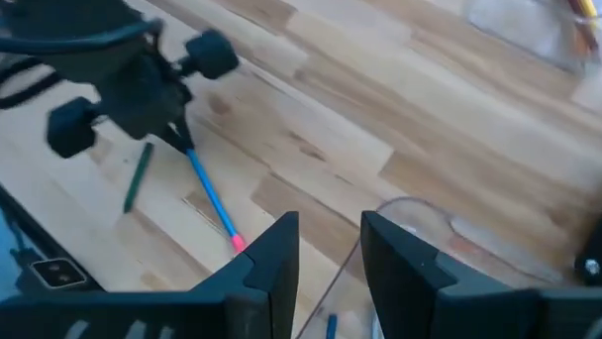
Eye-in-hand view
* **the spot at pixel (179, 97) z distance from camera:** 27.9 centimetres.
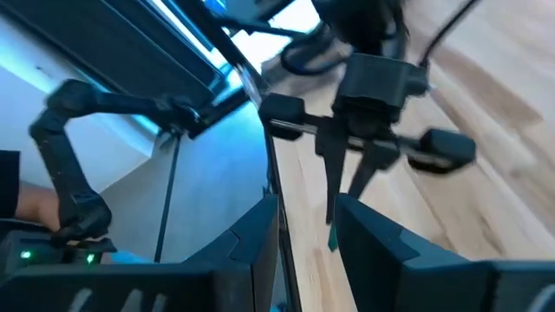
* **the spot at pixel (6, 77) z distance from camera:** 231.2 centimetres.
